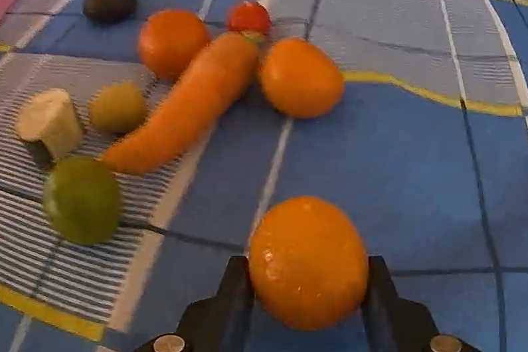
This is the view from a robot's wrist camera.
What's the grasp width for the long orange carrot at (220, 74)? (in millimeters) 24
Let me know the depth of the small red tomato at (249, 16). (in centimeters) 23.0
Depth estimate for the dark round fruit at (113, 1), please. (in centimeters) 24.8
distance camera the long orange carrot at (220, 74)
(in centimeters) 18.7
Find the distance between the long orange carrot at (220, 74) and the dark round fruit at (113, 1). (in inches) 5.2
